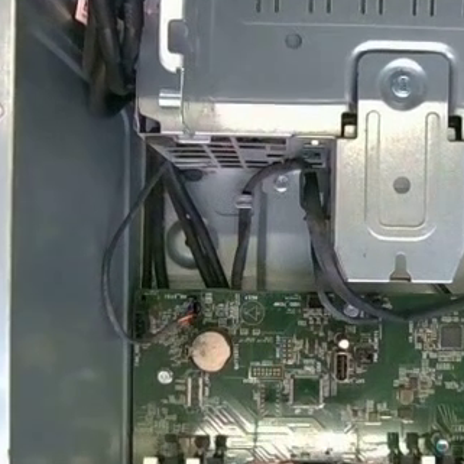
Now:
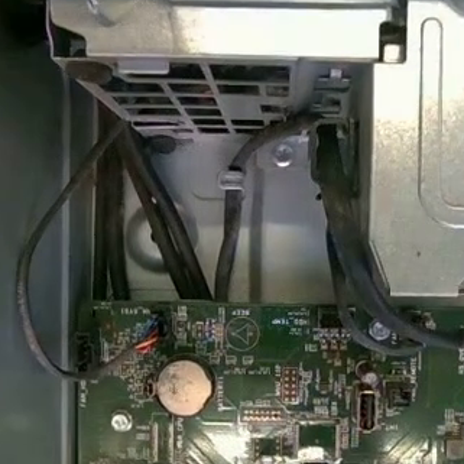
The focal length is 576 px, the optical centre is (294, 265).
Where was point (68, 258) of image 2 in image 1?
[128, 257]
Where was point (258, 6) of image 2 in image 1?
[266, 103]
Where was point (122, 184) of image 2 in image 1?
[163, 203]
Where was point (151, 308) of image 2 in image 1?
[187, 294]
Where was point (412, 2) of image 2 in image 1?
[361, 101]
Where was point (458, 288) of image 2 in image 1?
[389, 277]
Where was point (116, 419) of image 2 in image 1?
[161, 375]
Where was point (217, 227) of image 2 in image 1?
[233, 235]
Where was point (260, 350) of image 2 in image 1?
[265, 325]
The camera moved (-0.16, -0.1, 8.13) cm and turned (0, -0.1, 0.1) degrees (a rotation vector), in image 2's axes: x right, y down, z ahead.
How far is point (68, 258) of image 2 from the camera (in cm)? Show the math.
Match in image 1: (128, 257)
Lens distortion: small
With the camera's turn undone = (128, 257) rotated by (0, 0.1, -0.1) degrees = (129, 257)
Shift in x = 129 - 68 = 61 px
Pixels from centre = 129 - 294 = -165 px
Depth = (focal length × move right - pixels from centre × move ahead) / shift = (576 × (-0.16) - (-165) × 8.13) / 61 = (-92.16 - (-1341.45)) / 61 = 1249.29 / 61 = 20.5 cm
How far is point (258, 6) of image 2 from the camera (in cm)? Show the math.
Match in image 1: (266, 103)
Lens distortion: small
With the camera's turn undone = (266, 103) rotated by (0, 0.1, -0.1) degrees = (267, 103)
Shift in y = 103 - 6 = 97 px
Pixels from centre = 103 - 265 = -162 px
Depth = (focal length × move down - pixels from centre × move ahead) / shift = (576 × (-0.1) - (-162) × 8.13) / 97 = (-57.6 - (-1317.06)) / 97 = 1259.46 / 97 = 13.0 cm
